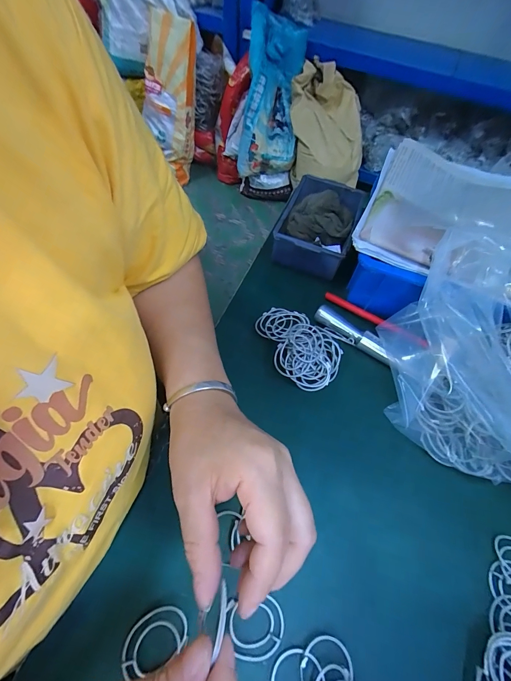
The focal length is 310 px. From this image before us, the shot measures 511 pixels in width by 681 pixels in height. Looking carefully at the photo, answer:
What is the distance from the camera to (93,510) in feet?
0.59

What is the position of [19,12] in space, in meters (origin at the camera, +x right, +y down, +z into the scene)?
(-0.084, -0.116, 0.109)

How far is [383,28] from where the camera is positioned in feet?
4.80

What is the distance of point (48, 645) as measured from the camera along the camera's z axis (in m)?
0.22

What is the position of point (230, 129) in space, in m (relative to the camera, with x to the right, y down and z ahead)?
(-0.133, -1.146, 1.665)

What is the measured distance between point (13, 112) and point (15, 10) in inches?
1.27

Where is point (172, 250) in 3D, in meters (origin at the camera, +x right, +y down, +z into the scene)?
(-0.065, -0.070, 0.240)

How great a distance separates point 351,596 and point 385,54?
2387mm

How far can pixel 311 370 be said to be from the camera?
1.088 feet

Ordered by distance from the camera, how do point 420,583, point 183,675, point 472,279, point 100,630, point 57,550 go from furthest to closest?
point 472,279, point 420,583, point 100,630, point 57,550, point 183,675

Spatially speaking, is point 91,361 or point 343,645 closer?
point 91,361

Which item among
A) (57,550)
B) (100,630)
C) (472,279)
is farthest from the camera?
(472,279)

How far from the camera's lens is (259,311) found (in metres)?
0.38

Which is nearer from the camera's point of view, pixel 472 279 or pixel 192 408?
pixel 192 408

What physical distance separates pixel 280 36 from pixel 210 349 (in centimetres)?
202.8

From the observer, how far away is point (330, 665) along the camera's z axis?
0.731 ft

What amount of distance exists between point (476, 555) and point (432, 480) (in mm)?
65

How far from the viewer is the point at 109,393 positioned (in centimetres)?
17.1

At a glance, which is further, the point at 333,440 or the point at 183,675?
the point at 333,440

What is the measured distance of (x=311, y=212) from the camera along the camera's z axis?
1.325ft

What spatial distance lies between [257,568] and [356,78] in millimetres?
1988

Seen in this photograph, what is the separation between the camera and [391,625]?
0.796 ft
